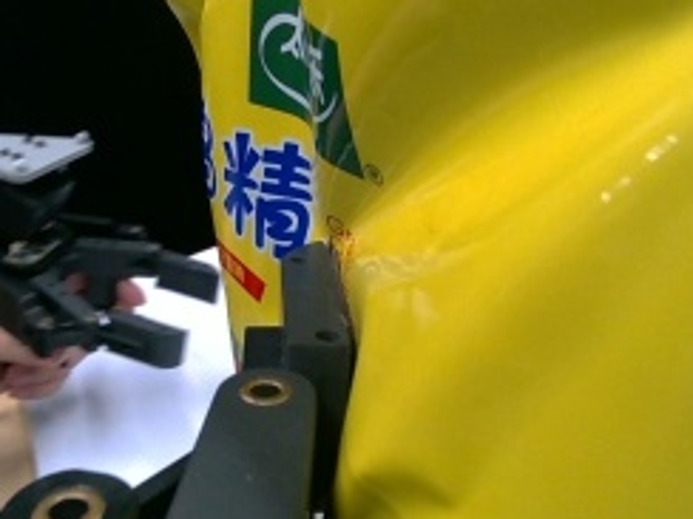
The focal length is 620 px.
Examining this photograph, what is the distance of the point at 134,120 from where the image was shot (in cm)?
77.7

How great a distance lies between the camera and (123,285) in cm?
37.0

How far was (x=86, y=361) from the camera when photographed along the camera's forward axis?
0.454 metres

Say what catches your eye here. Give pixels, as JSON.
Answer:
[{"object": "glossy yellow spouted refill pouch", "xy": [589, 285]}]

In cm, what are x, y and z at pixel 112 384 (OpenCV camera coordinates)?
(-16.8, 9.0, 42.7)

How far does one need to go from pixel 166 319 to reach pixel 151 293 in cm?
4.4

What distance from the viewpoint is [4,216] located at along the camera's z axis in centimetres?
30.2

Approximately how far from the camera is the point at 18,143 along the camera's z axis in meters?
0.312

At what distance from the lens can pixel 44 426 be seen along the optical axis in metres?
0.396

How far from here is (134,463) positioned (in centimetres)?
35.9

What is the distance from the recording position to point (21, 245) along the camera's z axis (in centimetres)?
31.5

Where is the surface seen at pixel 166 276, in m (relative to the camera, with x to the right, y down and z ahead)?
(-0.109, 0.010, 0.363)
